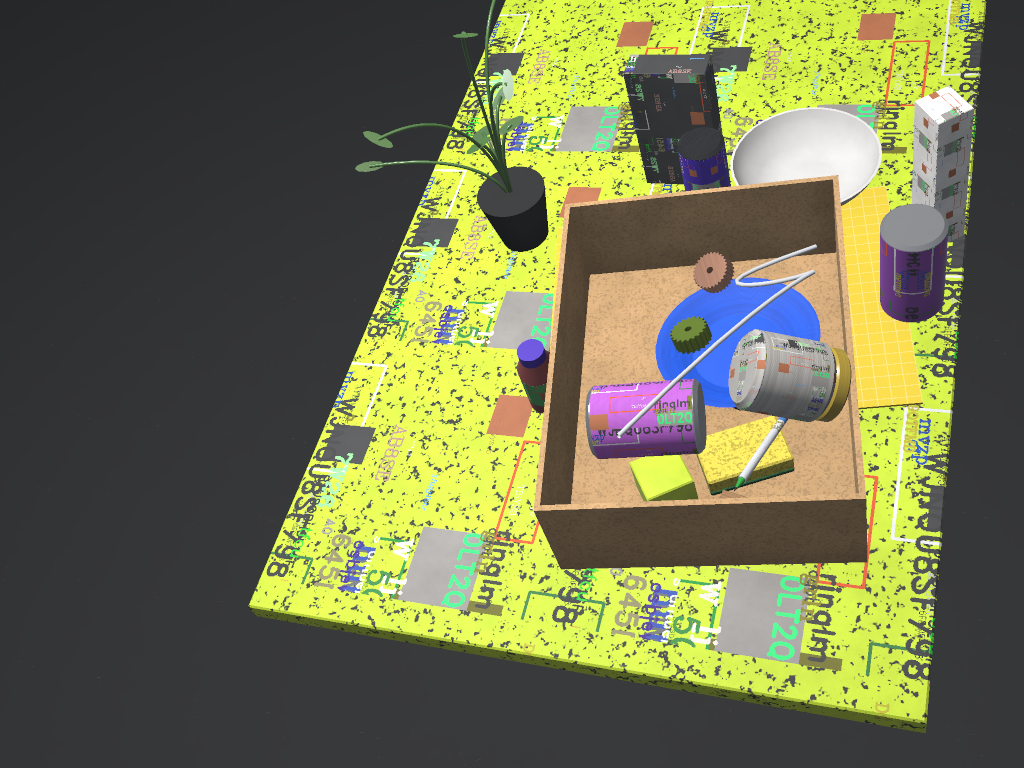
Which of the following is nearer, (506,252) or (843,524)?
(843,524)

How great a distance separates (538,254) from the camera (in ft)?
4.766

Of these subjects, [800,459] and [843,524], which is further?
[800,459]

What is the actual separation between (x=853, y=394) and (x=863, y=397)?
145 mm

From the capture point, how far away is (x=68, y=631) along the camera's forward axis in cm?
238.9

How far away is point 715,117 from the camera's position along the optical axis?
54.09 inches

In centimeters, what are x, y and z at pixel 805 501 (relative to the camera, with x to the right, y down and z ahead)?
(26.0, 10.4, 102.3)

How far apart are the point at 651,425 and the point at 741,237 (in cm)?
32.1

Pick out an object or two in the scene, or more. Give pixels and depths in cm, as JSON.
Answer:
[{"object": "jar", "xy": [789, 377], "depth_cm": 106.4}, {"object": "pen", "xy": [760, 452], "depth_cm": 114.7}]

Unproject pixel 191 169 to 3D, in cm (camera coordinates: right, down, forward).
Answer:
(-89.1, -59.6, 321.3)

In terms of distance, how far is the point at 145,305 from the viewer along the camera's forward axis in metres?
2.926

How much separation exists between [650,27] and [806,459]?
0.769 metres

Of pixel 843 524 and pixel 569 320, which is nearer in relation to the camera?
pixel 843 524

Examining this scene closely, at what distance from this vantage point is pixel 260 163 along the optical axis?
10.339 ft

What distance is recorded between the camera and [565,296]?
1.258 m

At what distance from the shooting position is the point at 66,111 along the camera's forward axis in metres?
3.545

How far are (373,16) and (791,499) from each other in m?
2.766

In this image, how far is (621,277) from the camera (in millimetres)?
1388
